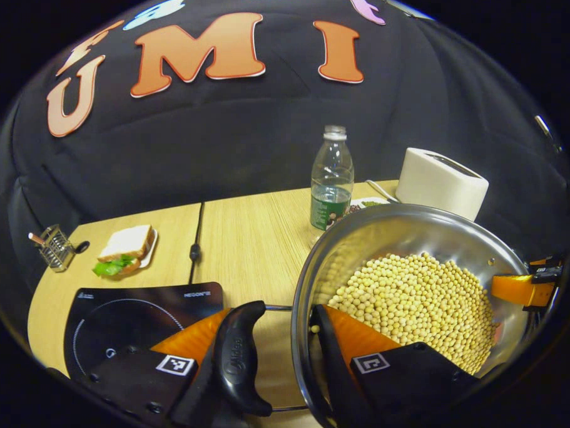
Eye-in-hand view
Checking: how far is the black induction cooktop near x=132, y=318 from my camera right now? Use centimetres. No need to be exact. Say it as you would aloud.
sixteen centimetres
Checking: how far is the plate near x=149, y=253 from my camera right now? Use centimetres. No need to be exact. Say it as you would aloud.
thirty-three centimetres
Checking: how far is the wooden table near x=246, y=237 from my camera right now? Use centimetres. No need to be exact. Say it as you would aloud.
thirty-eight centimetres
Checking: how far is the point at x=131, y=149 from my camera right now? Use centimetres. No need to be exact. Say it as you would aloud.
forty-two centimetres
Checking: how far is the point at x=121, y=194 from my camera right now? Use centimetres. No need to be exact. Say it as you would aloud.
forty-nine centimetres
